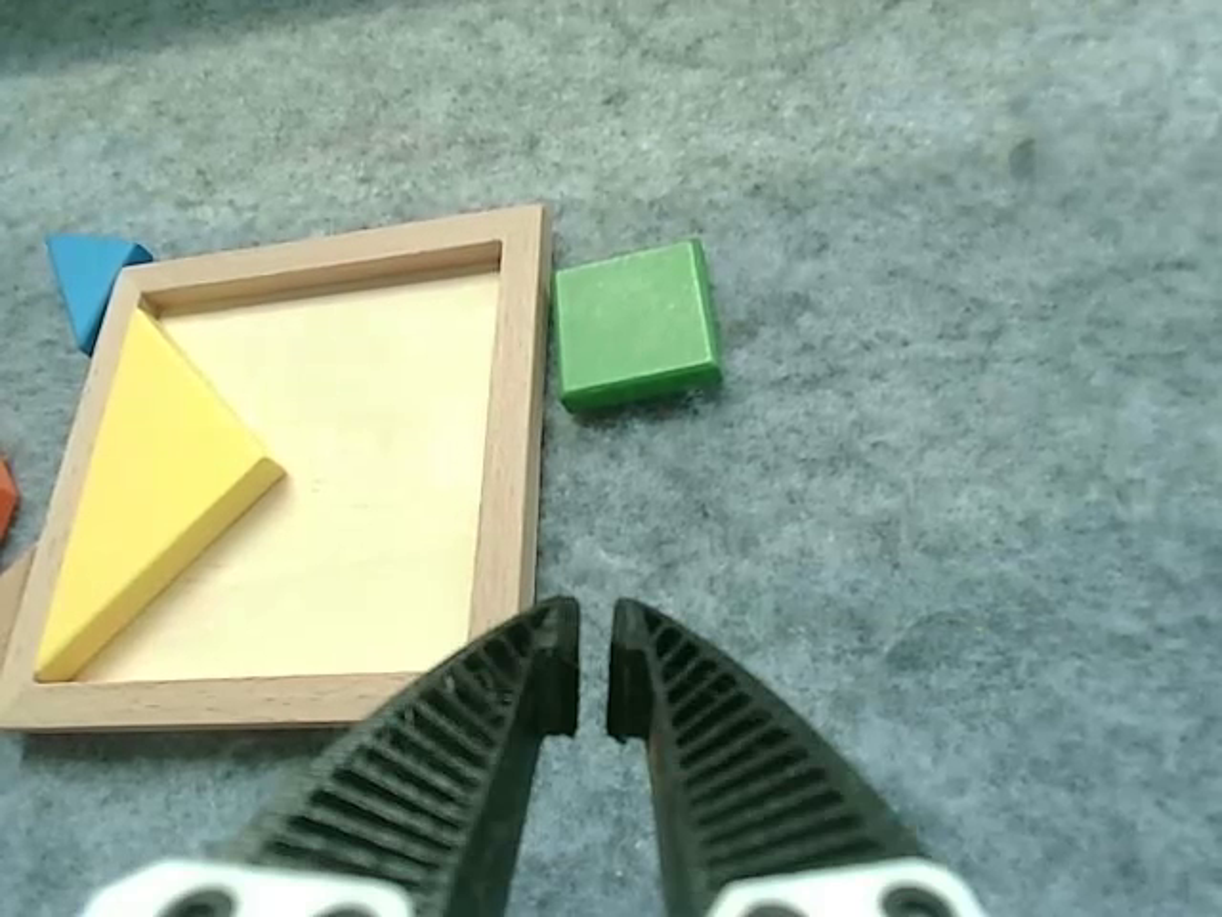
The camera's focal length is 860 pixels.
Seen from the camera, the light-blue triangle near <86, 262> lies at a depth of 23.6 cm.
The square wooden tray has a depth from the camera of 21.1 cm.
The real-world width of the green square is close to 3.4 cm.
